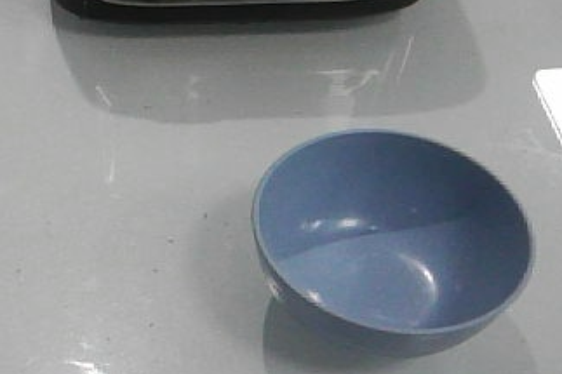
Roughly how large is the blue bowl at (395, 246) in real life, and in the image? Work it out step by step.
Physical size ~ 13.2 cm
Edge pixels: (254, 197), (521, 286)
Apparent size = sqrt((521 - 254)**2 + (286 - 197)**2) = 281 px
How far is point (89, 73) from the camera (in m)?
0.576
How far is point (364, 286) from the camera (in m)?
0.458
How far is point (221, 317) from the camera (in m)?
0.448
